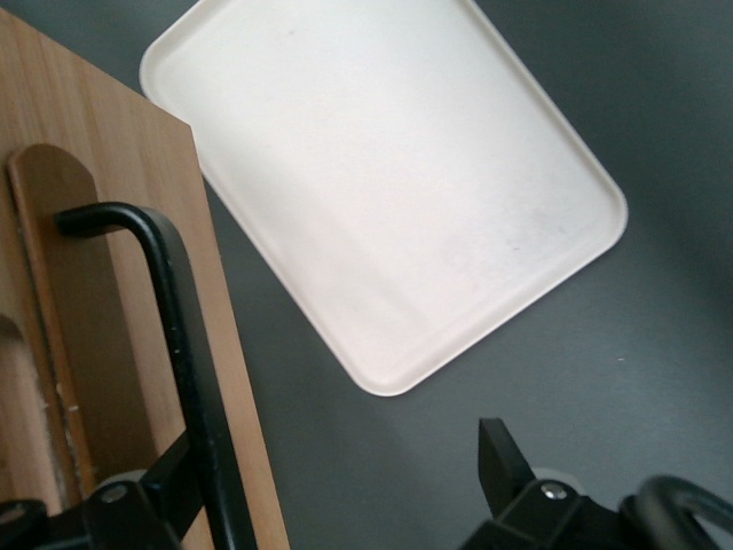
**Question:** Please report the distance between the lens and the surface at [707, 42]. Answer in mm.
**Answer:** roughly 352 mm

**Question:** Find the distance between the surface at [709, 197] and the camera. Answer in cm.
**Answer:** roughly 35.8 cm

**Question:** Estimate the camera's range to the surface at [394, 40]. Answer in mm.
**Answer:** roughly 378 mm

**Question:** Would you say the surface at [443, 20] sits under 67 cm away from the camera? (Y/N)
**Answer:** Y

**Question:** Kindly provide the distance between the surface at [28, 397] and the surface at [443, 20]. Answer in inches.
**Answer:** roughly 15.3 in

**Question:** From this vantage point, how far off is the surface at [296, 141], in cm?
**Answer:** roughly 39.2 cm

